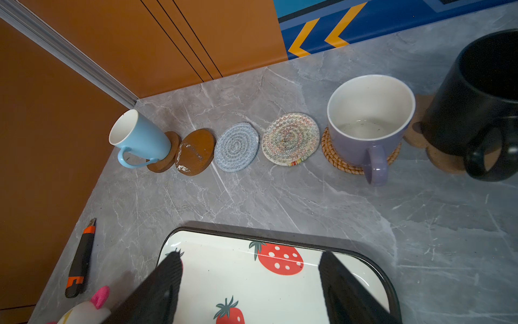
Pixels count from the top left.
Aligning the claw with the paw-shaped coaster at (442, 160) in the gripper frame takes 24 centimeters to the right and 2 centimeters down.
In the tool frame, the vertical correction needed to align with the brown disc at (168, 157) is 11 centimeters down.
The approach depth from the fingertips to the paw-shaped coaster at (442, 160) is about 14 centimeters.
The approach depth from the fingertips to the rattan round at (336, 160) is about 19 centimeters.
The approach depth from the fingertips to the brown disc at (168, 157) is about 34 centimeters.
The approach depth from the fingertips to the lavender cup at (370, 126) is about 21 centimeters.
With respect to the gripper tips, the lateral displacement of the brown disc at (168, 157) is 20 centimeters to the left.
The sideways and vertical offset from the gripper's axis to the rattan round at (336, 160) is 13 centimeters to the right and 5 centimeters down.
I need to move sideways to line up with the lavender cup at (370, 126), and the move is 18 centimeters to the right.
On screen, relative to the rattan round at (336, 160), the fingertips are lower.
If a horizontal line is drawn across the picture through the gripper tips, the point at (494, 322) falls below it.
